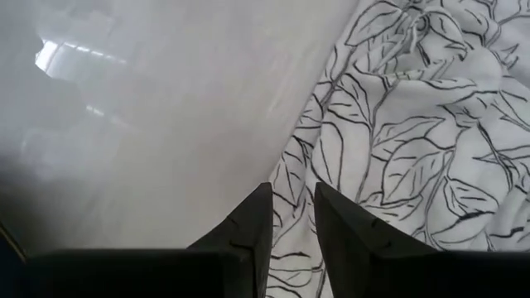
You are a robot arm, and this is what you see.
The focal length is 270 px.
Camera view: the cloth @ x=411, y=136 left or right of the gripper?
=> Right
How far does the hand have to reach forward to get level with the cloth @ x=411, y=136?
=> 3.4 in
